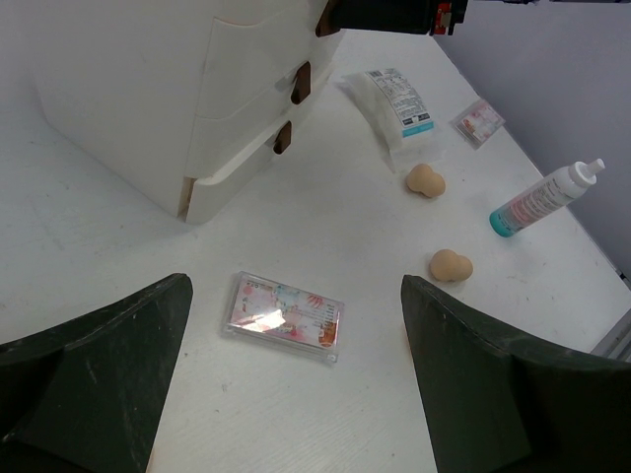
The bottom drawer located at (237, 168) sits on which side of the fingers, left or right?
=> It's left for the bottom drawer located at (237, 168).
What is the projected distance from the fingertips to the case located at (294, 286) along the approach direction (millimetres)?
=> About 142 mm, forward only.
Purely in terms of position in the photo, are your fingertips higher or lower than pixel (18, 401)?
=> The fingertips are higher in the photo.
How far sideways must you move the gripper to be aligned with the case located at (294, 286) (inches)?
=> That's 0.4 in left.
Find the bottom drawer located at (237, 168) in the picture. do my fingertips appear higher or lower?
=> The fingertips are lower in the picture.
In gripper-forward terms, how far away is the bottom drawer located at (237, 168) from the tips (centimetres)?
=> Around 19.8 cm forward.
